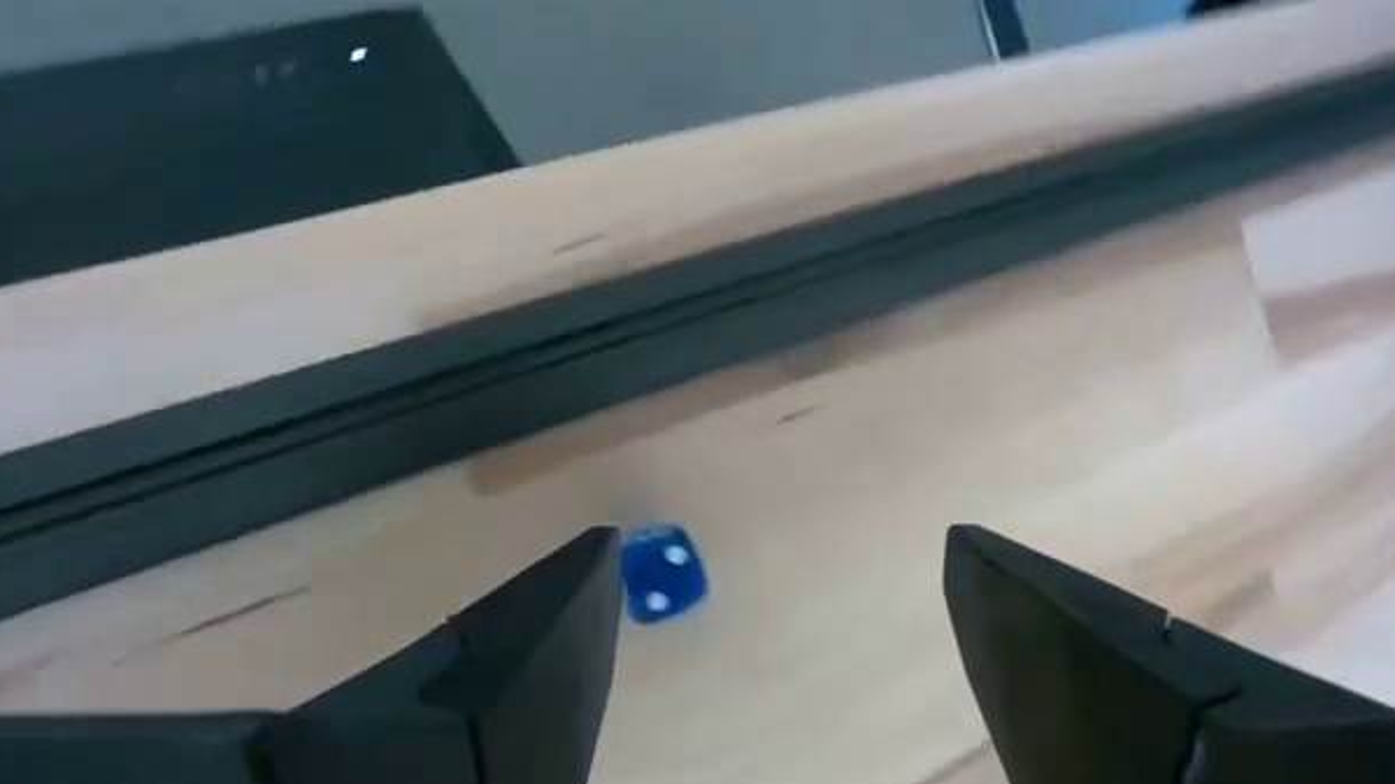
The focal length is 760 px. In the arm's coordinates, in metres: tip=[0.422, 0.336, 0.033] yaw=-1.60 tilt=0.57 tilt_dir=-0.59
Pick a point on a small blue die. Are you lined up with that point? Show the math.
Small blue die: pixel (666, 585)
Where the gripper would land: (724, 549)
Gap right in the image ≈ -0.012 m
Gap up in the image ≈ -0.006 m
Image right, in the arm's axes = (cos(yaw), sin(yaw)) = (cos(-1.60), sin(-1.60)) = (-0.029, -1.000)
Image up, in the arm's axes = (-sin(yaw), cos(yaw)) = (1.000, -0.029)
Move = gap right · image right + gap up · image up = -0.012 · (-0.029, -1.000) + (-0.006) · (1.000, -0.029) = (-0.006, 0.012) m
Target = tip + move = (0.422, 0.336) + (-0.006, 0.012) = (0.416, 0.348) m
Distance to move = √((-0.006)² + 0.012²) = 0.013 m
Lined up (within 0.02 m)? 0.013 < 0.02, so yes
